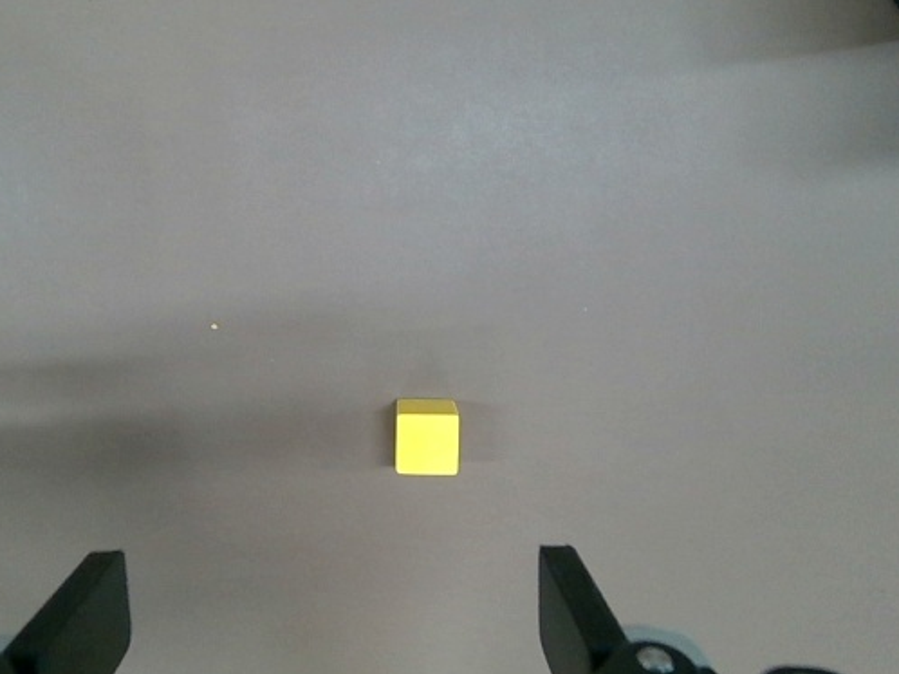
What's the block at (426, 438)'s width?
5cm
Estimate the distance from the camera to the block at (426, 438).
55cm
